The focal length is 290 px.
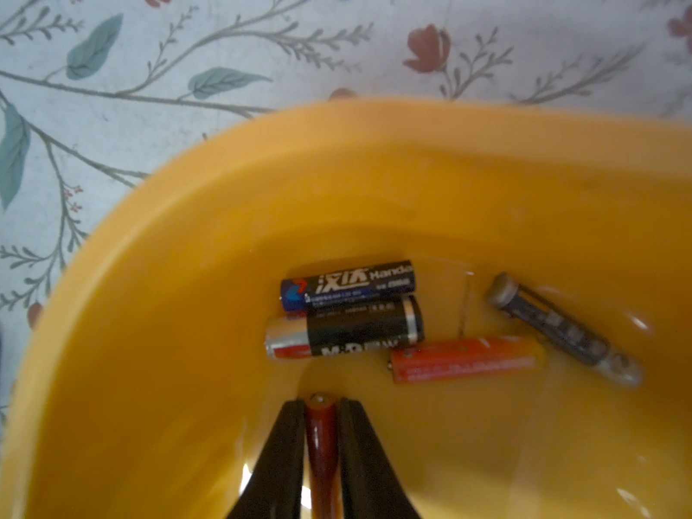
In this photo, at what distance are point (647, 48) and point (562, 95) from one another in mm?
29

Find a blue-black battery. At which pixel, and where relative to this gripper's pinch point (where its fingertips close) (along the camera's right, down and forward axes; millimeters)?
(347, 283), offset (8, -42, -3)

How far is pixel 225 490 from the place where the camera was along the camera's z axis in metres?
0.092

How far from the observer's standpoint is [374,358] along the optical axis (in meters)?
0.101

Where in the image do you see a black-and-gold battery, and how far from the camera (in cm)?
[345, 325], 9.0 cm

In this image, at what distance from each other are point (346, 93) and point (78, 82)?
109mm

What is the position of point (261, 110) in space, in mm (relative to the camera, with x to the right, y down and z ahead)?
(-32, -52, 105)

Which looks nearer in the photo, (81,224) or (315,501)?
(315,501)

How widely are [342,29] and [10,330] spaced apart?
17.3 cm

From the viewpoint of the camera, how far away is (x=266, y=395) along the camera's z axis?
97 millimetres

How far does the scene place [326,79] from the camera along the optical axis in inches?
4.13

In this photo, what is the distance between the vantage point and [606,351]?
0.095m

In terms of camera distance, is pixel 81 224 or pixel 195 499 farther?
pixel 81 224

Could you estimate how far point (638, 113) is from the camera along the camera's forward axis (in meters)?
0.102

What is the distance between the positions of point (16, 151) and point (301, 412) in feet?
0.497

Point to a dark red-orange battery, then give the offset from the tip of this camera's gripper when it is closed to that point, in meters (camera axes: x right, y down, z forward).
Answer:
(321,449), offset (0.001, -0.001, -0.016)

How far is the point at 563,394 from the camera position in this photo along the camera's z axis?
0.326ft

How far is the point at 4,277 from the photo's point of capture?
10.8 cm

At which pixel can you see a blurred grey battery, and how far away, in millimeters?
[565,332], 94 millimeters

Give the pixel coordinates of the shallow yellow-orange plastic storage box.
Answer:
(224, 215)

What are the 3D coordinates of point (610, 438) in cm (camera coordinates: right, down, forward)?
(8.2, 5.2, 9.9)

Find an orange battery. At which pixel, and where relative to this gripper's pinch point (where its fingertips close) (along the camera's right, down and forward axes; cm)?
[466,359], offset (4.4, -2.0, -0.3)
